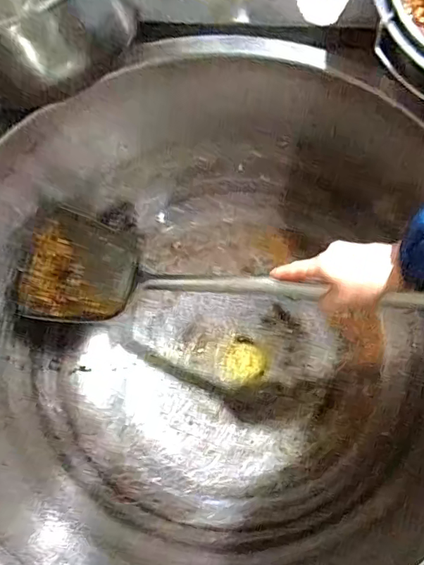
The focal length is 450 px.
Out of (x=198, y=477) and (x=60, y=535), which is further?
(x=198, y=477)

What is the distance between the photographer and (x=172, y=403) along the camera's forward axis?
746 mm

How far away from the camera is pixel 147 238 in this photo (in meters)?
0.825

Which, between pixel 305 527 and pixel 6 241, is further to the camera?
pixel 6 241

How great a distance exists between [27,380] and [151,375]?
0.176 meters

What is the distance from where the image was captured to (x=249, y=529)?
572 millimetres

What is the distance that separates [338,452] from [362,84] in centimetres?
52.1

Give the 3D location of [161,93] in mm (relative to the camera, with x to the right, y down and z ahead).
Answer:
(-55, -247, 765)

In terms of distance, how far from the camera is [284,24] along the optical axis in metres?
0.798

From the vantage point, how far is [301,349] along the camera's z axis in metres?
0.754

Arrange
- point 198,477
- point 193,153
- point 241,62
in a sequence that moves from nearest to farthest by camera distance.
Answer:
point 198,477
point 241,62
point 193,153

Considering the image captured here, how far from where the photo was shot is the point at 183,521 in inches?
23.49

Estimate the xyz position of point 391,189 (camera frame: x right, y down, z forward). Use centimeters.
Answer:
(28.3, -13.0, 70.6)

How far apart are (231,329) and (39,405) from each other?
0.314m

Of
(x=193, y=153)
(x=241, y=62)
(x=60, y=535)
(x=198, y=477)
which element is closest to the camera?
(x=60, y=535)

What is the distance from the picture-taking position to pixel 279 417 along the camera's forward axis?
71.3 cm

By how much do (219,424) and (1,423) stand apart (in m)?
0.299

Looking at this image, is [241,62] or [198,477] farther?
[241,62]

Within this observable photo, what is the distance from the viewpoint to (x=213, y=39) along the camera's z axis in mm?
735

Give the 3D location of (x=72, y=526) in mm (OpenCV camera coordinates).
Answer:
(-174, 319, 565)

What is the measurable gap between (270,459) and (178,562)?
0.678ft

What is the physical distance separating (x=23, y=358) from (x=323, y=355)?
1.478 ft

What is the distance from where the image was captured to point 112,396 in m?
0.738
